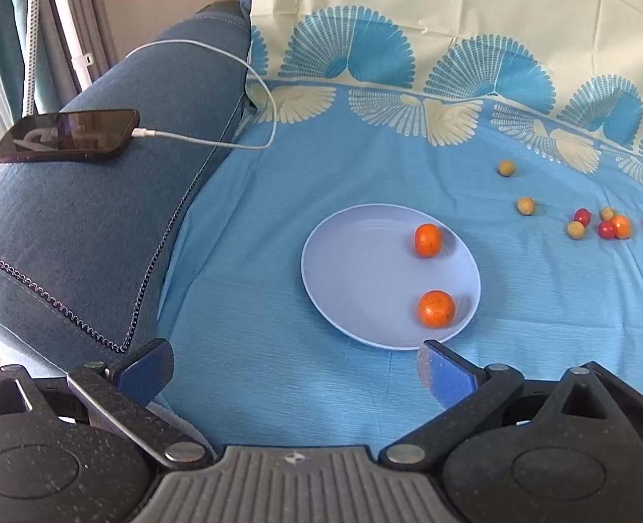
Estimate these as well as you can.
Distance of the spot at pixel x=51, y=420 from the lens? A rough figure will do. Use a full sentence. Answer: The camera sees the spot at pixel x=51, y=420 at a depth of 0.06 metres.
Find the pale blue plate and give the pixel. Answer: x=359, y=268
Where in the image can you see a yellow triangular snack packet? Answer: I can't tell, because I don't see any yellow triangular snack packet.
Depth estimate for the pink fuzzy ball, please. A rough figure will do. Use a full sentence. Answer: I don't see any pink fuzzy ball in this image.
Find the depth of the spot at pixel x=499, y=281. A rough figure will do. Use a full sentence. Answer: The camera is separated from the spot at pixel x=499, y=281 by 0.42 metres.
Locate a black phone with one point. Answer: x=66, y=137
